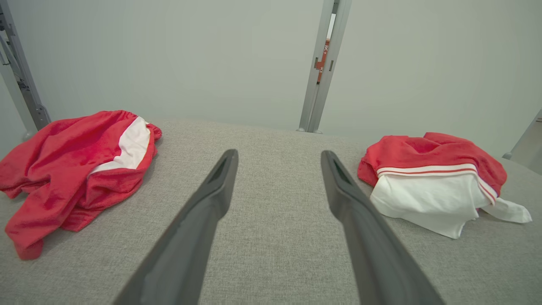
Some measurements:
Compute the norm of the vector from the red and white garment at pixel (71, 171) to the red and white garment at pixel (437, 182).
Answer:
409 mm
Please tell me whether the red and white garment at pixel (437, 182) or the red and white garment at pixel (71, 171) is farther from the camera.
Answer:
The red and white garment at pixel (437, 182)
